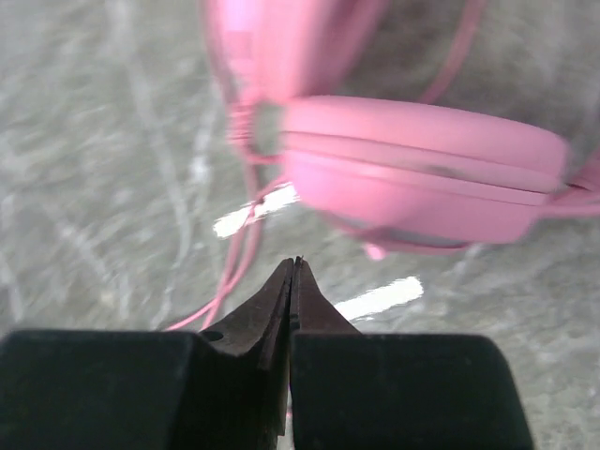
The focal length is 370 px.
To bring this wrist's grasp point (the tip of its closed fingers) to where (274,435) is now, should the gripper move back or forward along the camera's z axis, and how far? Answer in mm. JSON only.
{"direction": "back", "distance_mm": 69}

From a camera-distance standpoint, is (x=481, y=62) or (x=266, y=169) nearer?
(x=481, y=62)

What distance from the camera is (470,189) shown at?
12.7 centimetres

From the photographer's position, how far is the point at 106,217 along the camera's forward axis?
0.967 ft

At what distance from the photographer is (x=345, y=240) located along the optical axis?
8.96 inches

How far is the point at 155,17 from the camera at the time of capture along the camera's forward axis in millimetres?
237

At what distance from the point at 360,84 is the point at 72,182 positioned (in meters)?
0.245

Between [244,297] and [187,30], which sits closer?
[187,30]

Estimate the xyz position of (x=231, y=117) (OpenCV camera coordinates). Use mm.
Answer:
(-48, -67, 234)

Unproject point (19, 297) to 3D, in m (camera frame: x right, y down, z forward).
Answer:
(-0.287, 0.074, 0.364)

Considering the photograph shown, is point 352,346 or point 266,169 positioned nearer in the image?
point 352,346

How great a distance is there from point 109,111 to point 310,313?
0.830 ft

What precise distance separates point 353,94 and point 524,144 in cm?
10.8

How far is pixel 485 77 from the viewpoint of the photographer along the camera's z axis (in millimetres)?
181

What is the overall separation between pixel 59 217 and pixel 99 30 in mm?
159

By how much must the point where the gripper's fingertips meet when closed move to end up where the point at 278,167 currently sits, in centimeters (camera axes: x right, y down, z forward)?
(-1.2, -5.3, 8.2)

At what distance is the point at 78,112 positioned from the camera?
27.9 centimetres

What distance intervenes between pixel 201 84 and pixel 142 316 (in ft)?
0.637

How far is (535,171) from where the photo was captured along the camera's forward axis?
0.122 metres

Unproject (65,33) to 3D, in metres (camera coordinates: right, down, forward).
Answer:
(-0.176, -0.138, 0.266)

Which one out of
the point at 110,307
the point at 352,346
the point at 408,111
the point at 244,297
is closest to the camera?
the point at 352,346

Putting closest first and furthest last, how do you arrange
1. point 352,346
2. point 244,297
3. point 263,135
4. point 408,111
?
1. point 352,346
2. point 408,111
3. point 263,135
4. point 244,297

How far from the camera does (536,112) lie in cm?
17.7

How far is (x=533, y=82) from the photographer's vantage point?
17.5 centimetres

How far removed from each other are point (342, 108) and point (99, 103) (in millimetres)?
221

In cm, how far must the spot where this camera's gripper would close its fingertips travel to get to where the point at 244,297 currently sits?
12.8

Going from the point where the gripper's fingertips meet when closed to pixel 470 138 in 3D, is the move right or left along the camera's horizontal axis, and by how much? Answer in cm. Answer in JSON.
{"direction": "right", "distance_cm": 5.9}
